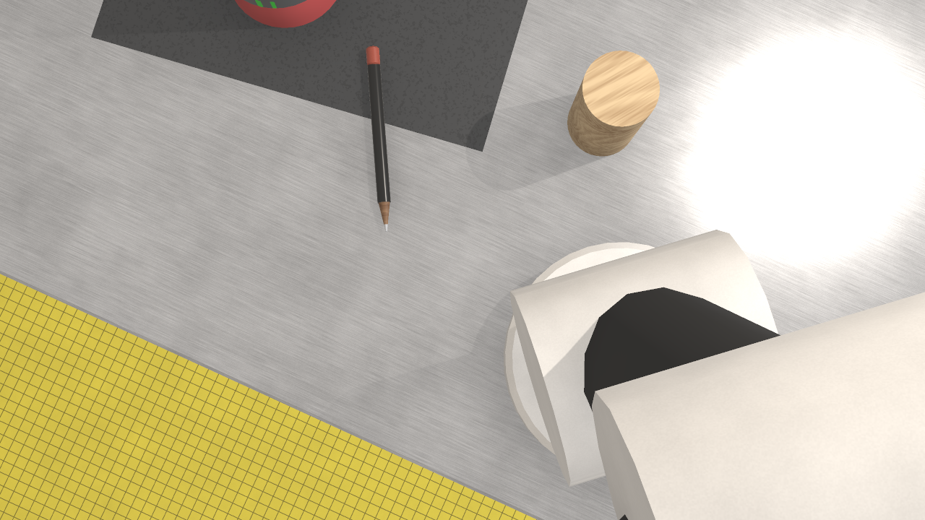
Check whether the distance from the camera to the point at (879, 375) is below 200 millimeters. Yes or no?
No.
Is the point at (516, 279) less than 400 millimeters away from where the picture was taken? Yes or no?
No.
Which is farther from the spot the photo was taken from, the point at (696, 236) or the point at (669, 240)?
The point at (669, 240).
